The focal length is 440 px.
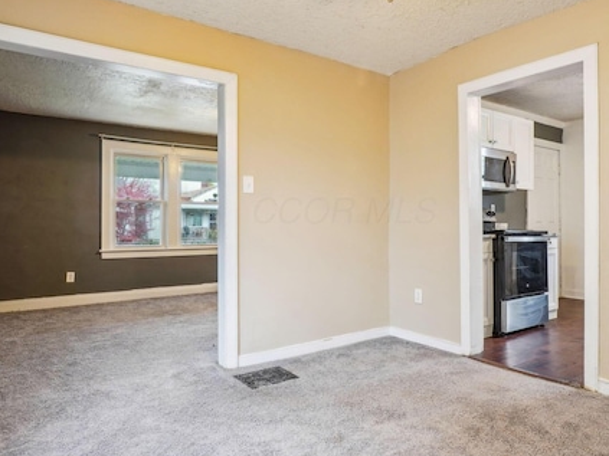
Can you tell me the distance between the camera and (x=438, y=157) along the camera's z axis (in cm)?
345

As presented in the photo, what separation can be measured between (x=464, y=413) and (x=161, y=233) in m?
5.04

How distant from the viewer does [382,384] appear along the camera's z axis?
108 inches

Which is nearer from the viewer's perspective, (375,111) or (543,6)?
(543,6)

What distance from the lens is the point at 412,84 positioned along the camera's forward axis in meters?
3.68

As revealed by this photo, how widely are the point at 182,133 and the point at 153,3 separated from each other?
3.79 meters

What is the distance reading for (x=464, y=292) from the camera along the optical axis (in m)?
3.28

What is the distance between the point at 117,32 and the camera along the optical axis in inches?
108

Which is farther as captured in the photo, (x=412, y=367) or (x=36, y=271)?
(x=36, y=271)

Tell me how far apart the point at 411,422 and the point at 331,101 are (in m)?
2.48

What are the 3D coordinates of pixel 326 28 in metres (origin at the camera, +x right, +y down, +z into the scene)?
(0.16, -1.38, 2.98)

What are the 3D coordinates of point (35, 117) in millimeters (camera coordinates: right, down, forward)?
(-3164, -1327, 5506)

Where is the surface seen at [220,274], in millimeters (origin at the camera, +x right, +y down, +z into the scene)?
(-572, 318, 3185)

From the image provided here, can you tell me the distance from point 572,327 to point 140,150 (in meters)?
5.55

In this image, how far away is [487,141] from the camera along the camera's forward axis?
13.9ft

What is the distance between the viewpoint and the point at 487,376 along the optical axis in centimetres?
283

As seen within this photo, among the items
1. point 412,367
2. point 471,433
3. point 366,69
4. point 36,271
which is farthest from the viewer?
point 36,271

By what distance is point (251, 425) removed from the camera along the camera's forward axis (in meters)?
2.25

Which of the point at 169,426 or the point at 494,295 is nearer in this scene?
the point at 169,426

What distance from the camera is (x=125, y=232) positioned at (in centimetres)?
618

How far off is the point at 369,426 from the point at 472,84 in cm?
245

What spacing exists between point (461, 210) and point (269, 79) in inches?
68.9

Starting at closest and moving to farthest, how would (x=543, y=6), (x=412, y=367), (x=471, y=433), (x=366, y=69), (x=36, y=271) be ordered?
(x=471, y=433), (x=543, y=6), (x=412, y=367), (x=366, y=69), (x=36, y=271)
